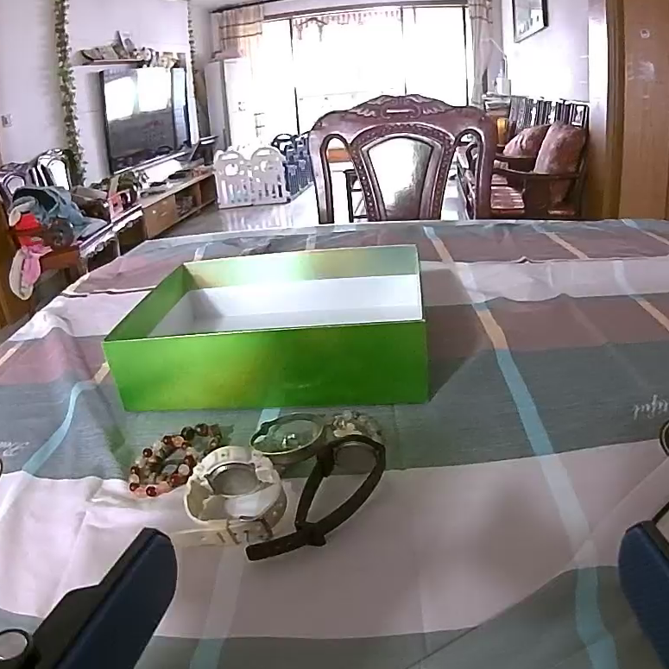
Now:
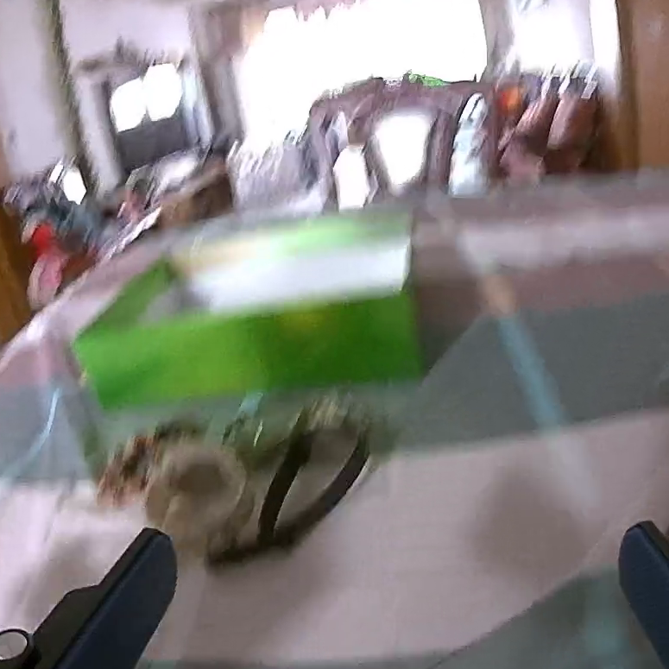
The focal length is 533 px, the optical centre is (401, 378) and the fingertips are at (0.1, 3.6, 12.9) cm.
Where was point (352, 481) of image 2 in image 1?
[372, 489]
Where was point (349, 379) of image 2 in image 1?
[361, 398]
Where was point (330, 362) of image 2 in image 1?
[344, 382]
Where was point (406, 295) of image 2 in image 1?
[418, 326]
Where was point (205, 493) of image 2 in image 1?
[241, 492]
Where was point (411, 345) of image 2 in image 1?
[421, 371]
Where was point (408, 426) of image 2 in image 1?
[418, 444]
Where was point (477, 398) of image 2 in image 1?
[478, 421]
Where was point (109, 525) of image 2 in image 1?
[144, 516]
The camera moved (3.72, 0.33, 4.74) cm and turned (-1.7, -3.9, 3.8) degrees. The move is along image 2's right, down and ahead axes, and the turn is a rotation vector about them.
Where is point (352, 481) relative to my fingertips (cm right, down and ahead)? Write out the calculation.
Match in image 1: (372, 489)
Lens distortion: small
Corrected for the turn = (372, 489) rotated by (1.7, 3.9, -3.8) degrees = (415, 473)
Shift in x = 415 - 352 = 63 px
Pixels from centre = 415 - 401 = 14 px
Depth = (focal length * move right - pixels from centre * move ahead) / shift = (533 * 3.72 - 14 * 4.74) / 63 = (1982.76 - 66.36) / 63 = 1916.4 / 63 = 30.4 cm
Right of the camera = (x - centre x) * depth / focal length = (352 - 401) * 30.4 / 533 = -2.8 cm
Down from the camera = (y - centre y) * depth / focal length = (481 - 378) * 30.4 / 533 = 5.9 cm
From the fingertips = (right, down, depth) - fingertips = (-2.8, 5.9, 30.4) - (0.1, 3.6, 12.9) = (-2.9, 2.3, 17.5) cm
Between the fingers? no
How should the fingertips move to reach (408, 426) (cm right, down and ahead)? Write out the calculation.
Match in image 1: (418, 444)
Lens distortion: small
Corrected for the turn = (418, 444) rotated by (1.7, 3.9, -3.8) degrees = (458, 426)
Shift in x = 458 - 408 = 50 px
Pixels from centre = 458 - 401 = 57 px
Depth = (focal length * move right - pixels from centre * move ahead) / shift = (533 * 3.72 - 57 * 4.74) / 50 = (1982.76 - 270.18) / 50 = 1712.58 / 50 = 34.3 cm
Right of the camera = (x - centre x) * depth / focal length = (408 - 401) * 34.3 / 533 = 0.5 cm
Down from the camera = (y - centre y) * depth / focal length = (426 - 378) * 34.3 / 533 = 3.1 cm
From the fingertips = (right, down, depth) - fingertips = (0.5, 3.1, 34.3) - (0.1, 3.6, 12.9) = (0.4, -0.5, 21.4) cm
Between the fingers? no
